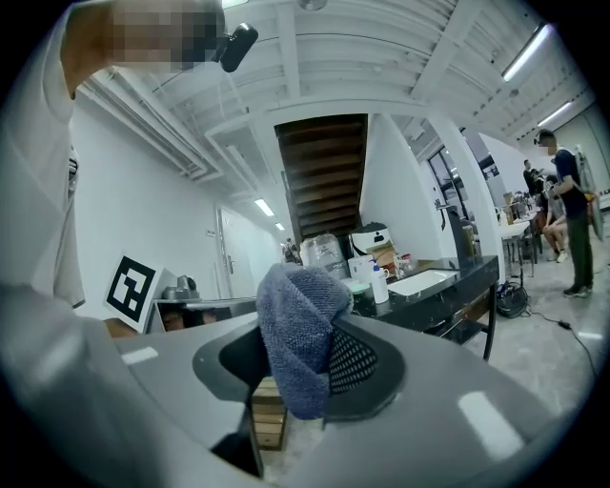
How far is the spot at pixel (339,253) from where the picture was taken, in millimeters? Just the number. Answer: 1979
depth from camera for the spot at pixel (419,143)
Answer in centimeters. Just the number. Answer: 454.1
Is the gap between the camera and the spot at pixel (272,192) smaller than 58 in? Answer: No
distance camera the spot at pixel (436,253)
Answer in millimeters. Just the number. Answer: 1177
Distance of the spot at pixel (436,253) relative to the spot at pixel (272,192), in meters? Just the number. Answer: 3.065
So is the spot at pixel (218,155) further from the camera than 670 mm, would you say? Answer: Yes
